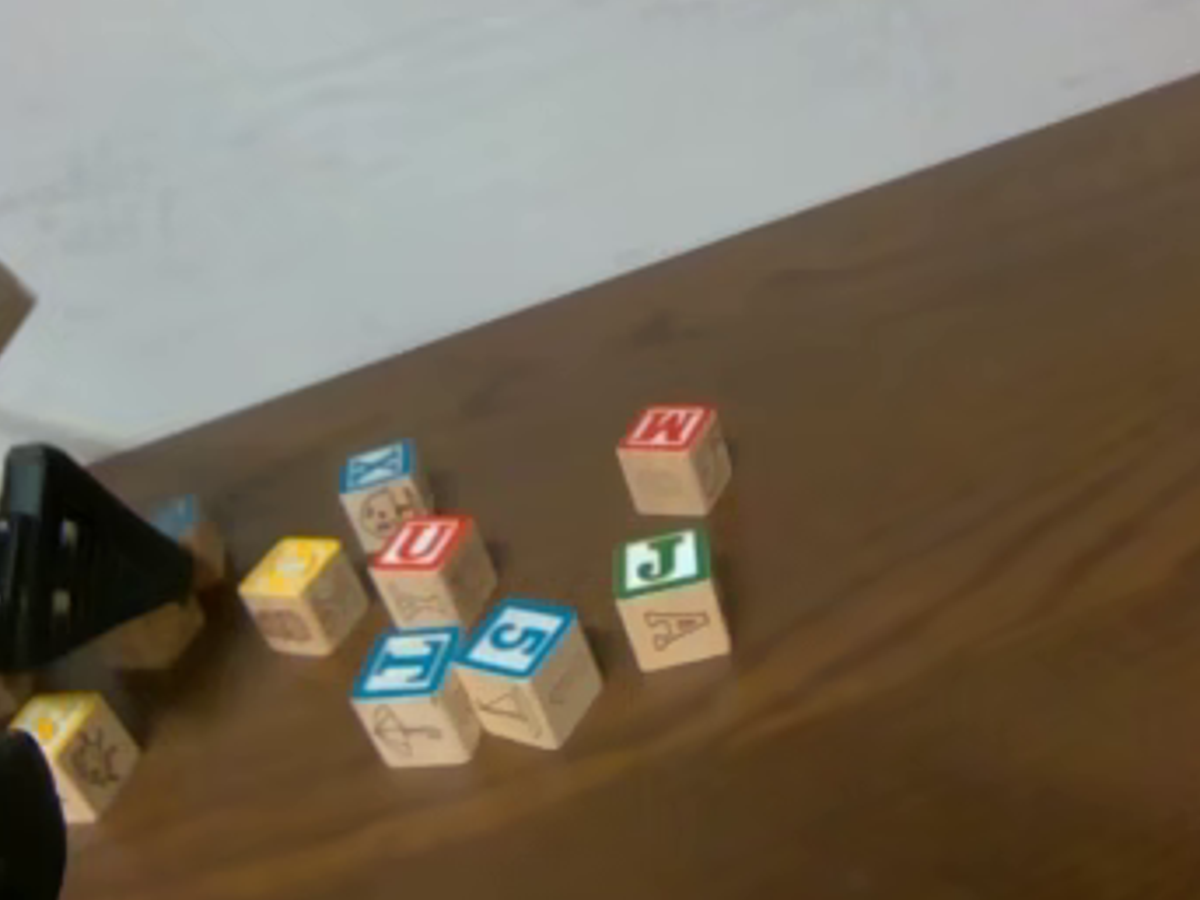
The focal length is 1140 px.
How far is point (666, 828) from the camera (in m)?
0.305
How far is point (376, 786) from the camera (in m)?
0.349
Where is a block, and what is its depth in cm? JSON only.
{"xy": [662, 579], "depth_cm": 34.6}
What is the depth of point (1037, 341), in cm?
45.5
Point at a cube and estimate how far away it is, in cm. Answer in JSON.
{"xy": [411, 702], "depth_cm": 33.5}
